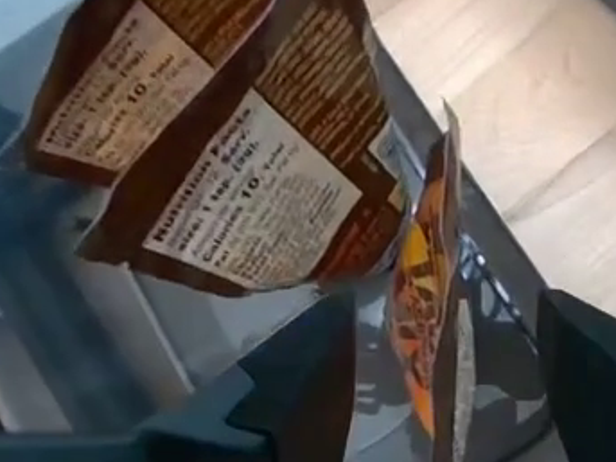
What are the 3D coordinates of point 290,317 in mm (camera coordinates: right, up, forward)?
(-6, -33, 226)

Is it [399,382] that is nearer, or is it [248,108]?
[248,108]

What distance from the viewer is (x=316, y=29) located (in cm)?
12.9

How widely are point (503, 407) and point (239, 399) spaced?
164 mm

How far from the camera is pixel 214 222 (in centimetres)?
13.8

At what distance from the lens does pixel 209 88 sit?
11.5 centimetres

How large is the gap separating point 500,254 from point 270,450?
0.550ft

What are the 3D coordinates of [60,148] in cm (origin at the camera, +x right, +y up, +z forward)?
(-5.1, 1.7, 12.8)

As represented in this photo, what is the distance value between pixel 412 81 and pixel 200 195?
0.418ft

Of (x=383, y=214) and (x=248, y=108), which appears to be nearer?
(x=248, y=108)

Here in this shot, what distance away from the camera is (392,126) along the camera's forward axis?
0.167 meters

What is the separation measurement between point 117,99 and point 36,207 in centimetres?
12.2

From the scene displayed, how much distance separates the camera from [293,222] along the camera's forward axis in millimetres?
157

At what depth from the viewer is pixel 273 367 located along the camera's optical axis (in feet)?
0.248

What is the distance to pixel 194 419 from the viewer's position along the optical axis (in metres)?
0.064

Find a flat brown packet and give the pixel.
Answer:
(435, 299)

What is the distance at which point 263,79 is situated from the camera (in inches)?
4.96

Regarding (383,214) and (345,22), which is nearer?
(345,22)
